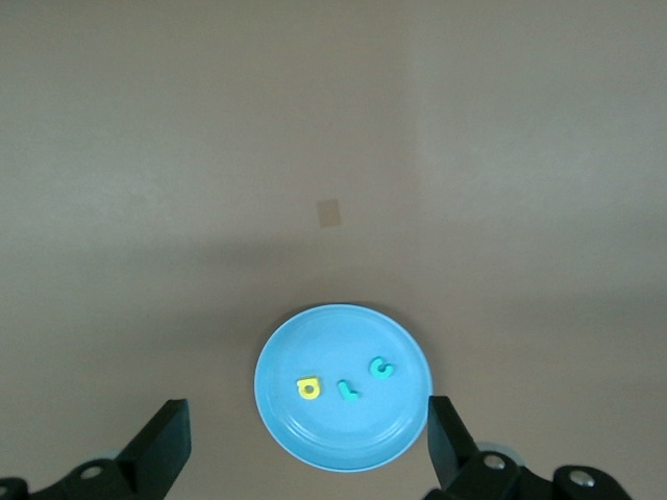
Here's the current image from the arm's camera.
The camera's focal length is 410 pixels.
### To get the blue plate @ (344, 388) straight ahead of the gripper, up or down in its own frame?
down

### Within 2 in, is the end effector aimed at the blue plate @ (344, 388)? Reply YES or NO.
NO

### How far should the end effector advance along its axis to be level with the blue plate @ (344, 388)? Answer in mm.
291 mm

